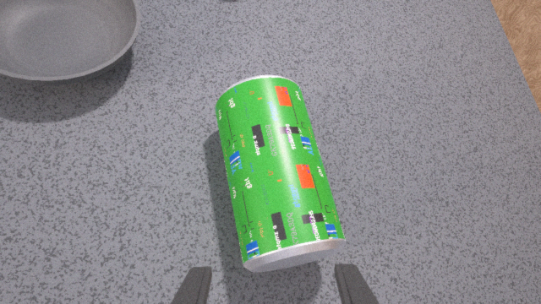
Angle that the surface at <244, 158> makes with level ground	50 degrees
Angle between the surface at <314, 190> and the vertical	71 degrees
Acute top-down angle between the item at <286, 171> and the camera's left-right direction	77 degrees
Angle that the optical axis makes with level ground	60 degrees
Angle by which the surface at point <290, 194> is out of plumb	80 degrees
